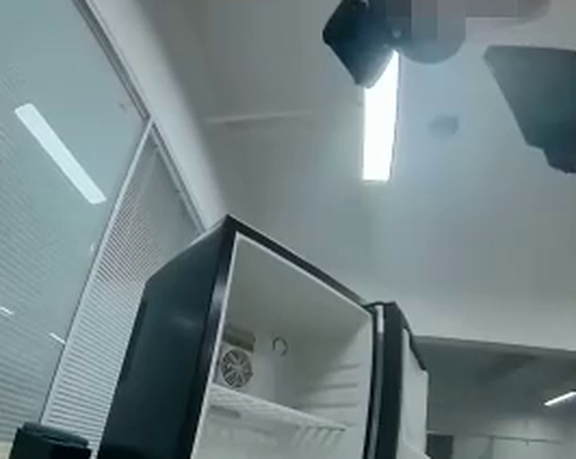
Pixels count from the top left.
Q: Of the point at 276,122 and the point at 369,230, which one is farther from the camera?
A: the point at 369,230
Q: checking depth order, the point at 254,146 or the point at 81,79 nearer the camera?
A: the point at 81,79
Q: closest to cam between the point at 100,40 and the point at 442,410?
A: the point at 100,40
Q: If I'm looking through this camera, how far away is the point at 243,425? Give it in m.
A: approximately 0.63 m
